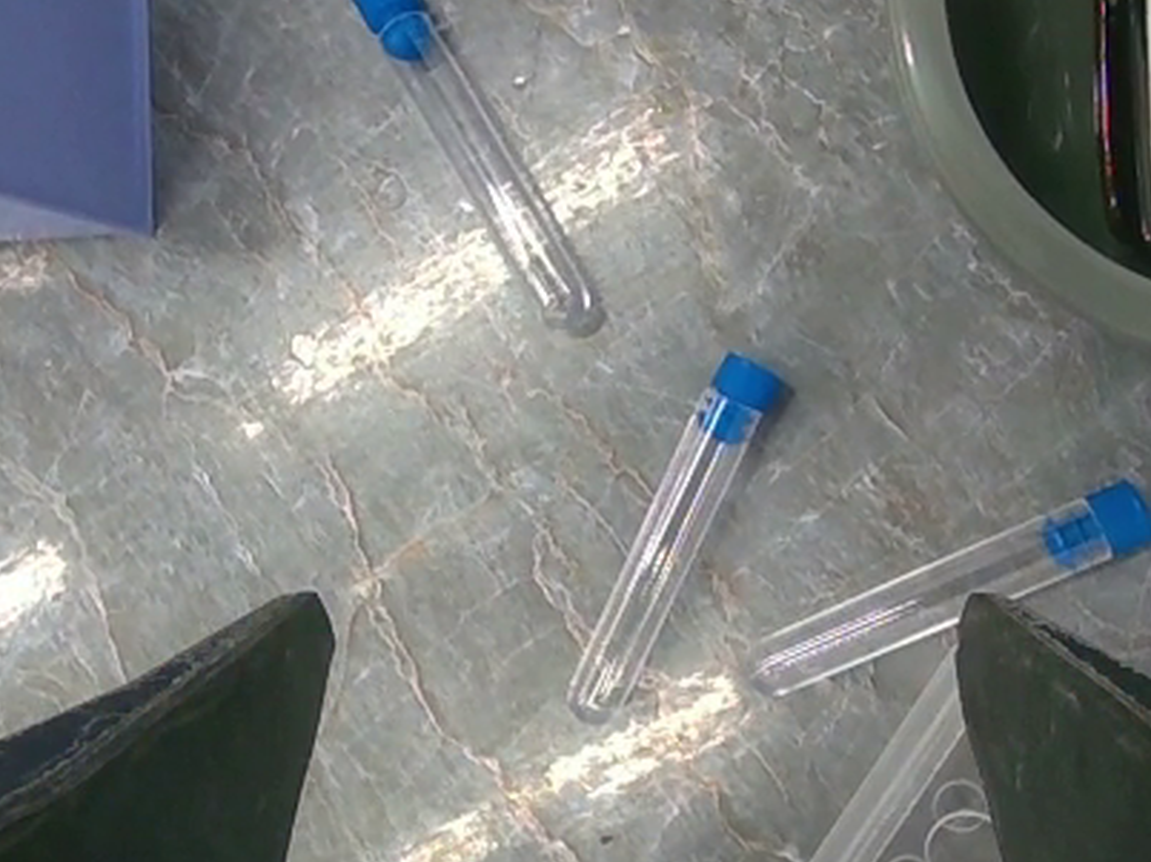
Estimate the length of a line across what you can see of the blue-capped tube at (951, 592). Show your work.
Actual size ≈ 8.7 cm
Edges: (751, 680), (1147, 507)
Size in pixels = sqrt((1147 - 751)^2 + (680 - 507)^2) = 432 px
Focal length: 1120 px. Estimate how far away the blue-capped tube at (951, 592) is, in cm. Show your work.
Depth = focal length * actual size / size in pixels = 1120 * 8.7 / 432 = 22.6 cm
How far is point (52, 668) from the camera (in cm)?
27.7
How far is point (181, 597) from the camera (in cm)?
26.9
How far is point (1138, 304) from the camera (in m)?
0.162
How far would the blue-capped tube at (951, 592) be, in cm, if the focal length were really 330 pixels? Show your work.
Depth = focal length * actual size / size in pixels = 330 * 8.7 / 432 = 6.6 cm
